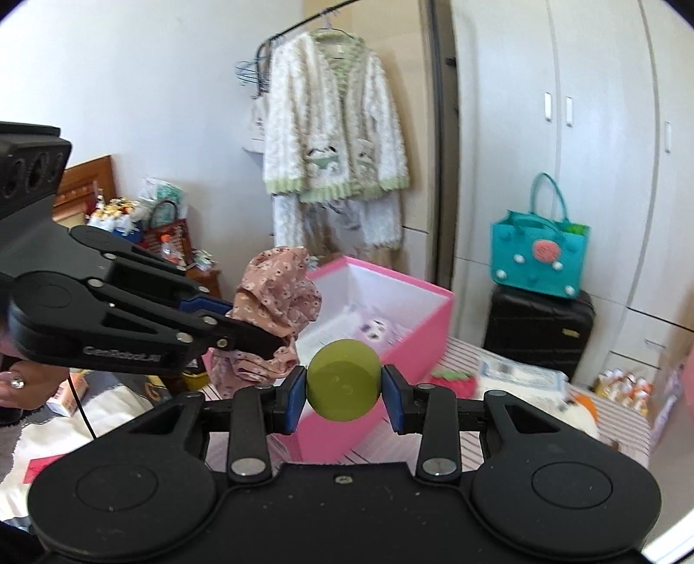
| the spot at (523,331)-the spot at (170,147) closer to camera | the spot at (523,331) |
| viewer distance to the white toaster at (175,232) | white toaster not found |
| black suitcase position in the image | (538,329) |
| depth to the teal bag | 78 cm |
| viewer distance to the spot at (250,368) | 18 cm |
